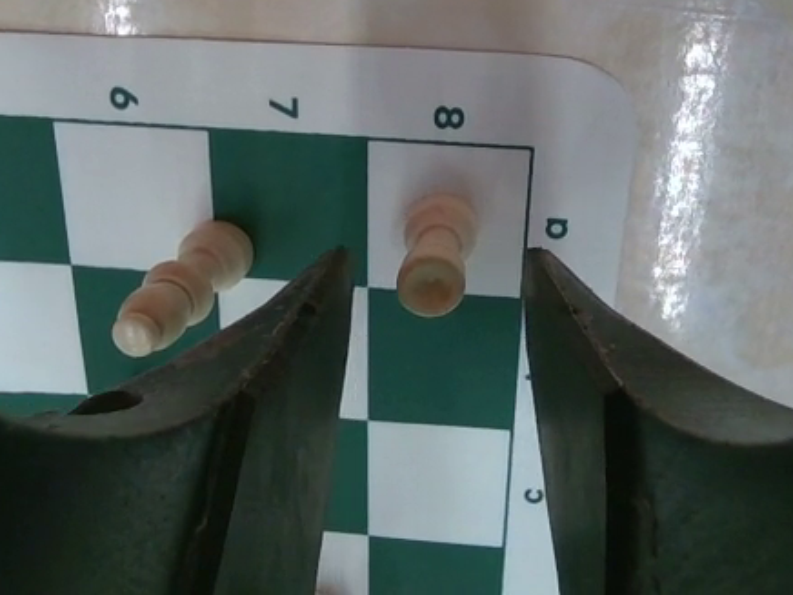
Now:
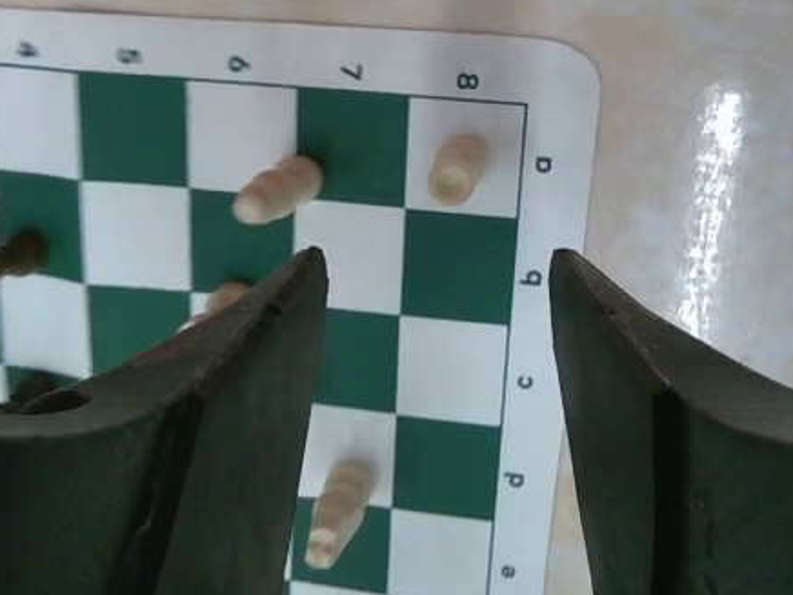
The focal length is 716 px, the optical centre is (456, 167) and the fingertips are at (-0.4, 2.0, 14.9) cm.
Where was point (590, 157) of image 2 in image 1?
[620, 216]
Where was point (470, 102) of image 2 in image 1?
[452, 146]
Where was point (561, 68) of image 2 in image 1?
[580, 96]
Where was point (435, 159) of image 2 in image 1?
[406, 222]
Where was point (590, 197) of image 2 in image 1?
[619, 269]
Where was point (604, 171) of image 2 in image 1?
[640, 235]
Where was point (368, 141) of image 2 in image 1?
[311, 199]
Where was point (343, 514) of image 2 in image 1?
out of view
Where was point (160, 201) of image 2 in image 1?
[33, 283]
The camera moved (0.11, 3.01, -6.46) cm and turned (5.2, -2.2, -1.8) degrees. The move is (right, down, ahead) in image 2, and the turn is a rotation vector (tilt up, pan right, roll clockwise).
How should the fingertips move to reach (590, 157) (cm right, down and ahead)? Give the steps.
Same point in image 1: (620, 216)
Lens distortion: small
Without the rotation = (620, 216) rotated by (-5.2, 2.2, 1.8) degrees = (648, 288)
Shift in y = 288 - 157 = 131 px
Pixels from centre = 288 - 167 = 121 px
Depth = (focal length · move down - pixels from centre · move ahead) / shift = (716 · 3.01 - 121 · (-6.46)) / 131 = (2155.16 - (-781.66)) / 131 = 2936.82 / 131 = 22.4 cm
Right of the camera = (x - centre x) · depth / focal length = (590 - 456) · 22.4 / 716 = 4.2 cm
Down from the camera = (y - centre y) · depth / focal length = (157 - 167) · 22.4 / 716 = -0.3 cm
Offset = (right, down, depth) - fingertips = (4.2, -0.3, 22.4) - (-0.4, 2.0, 14.9) = (4.6, -2.3, 7.5) cm
Between the fingers? no
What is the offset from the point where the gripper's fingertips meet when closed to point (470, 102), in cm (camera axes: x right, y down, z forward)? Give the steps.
Same point in image 1: (452, 146)
Lens distortion: small
Without the rotation = (452, 146) rotated by (-5.2, 2.2, 1.8) degrees = (479, 211)
Shift in y = 211 - 102 = 109 px
Pixels from centre = 211 - 167 = 44 px
Depth = (focal length · move down - pixels from centre · move ahead) / shift = (716 · 3.01 - 44 · (-6.46)) / 109 = (2155.16 - (-284.24)) / 109 = 2439.4 / 109 = 22.4 cm
Right of the camera = (x - centre x) · depth / focal length = (470 - 456) · 22.4 / 716 = 0.4 cm
Down from the camera = (y - centre y) · depth / focal length = (102 - 167) · 22.4 / 716 = -2.0 cm
Offset = (right, down, depth) - fingertips = (0.4, -2.0, 22.4) - (-0.4, 2.0, 14.9) = (0.8, -4.0, 7.5) cm
Between the fingers? no
